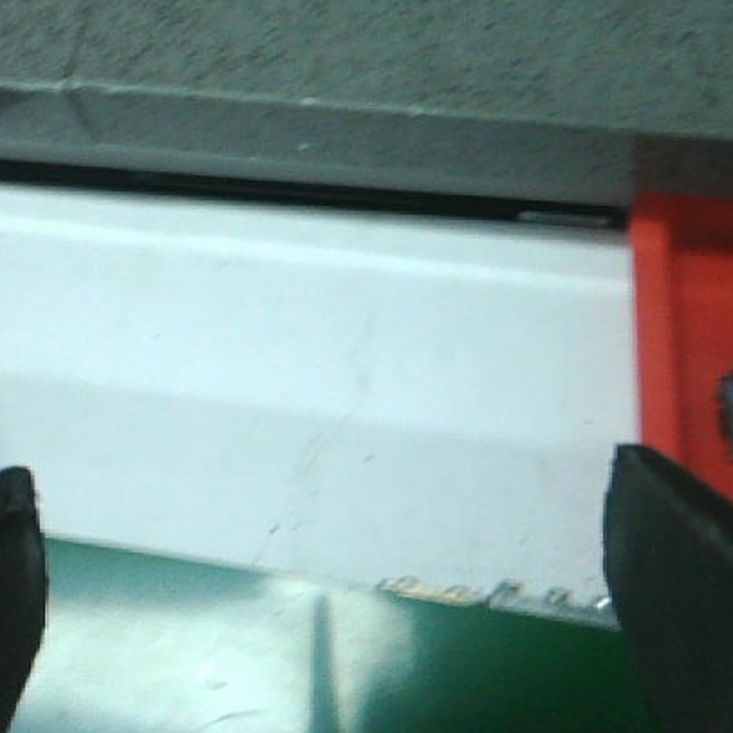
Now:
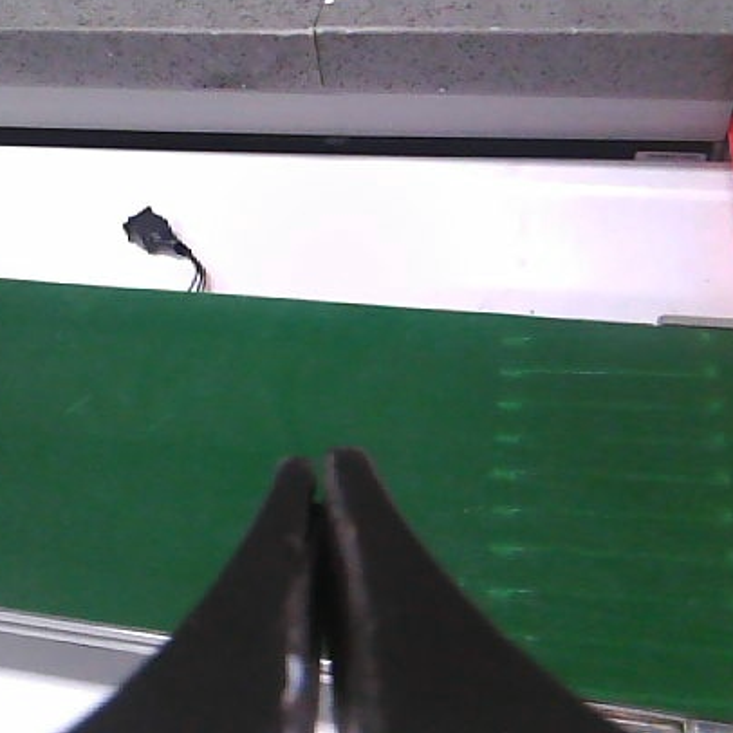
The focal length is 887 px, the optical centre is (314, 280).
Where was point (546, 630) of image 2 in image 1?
out of view
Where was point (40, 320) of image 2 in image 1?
out of view
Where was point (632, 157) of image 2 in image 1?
[516, 219]
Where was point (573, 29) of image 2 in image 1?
[414, 109]
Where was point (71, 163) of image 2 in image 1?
out of view
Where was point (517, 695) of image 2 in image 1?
on the gripper
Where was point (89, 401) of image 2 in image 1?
out of view
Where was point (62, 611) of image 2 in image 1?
out of view
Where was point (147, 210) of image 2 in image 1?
out of view
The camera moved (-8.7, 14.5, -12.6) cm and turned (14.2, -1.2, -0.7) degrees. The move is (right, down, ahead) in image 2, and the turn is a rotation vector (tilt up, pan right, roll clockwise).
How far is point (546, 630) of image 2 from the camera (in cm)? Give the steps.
In image 1: out of view, so can't triangulate
Depth by eye ~ 28.6 cm
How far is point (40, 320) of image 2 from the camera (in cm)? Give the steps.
In image 1: out of view, so can't triangulate
Depth by eye ~ 39.7 cm
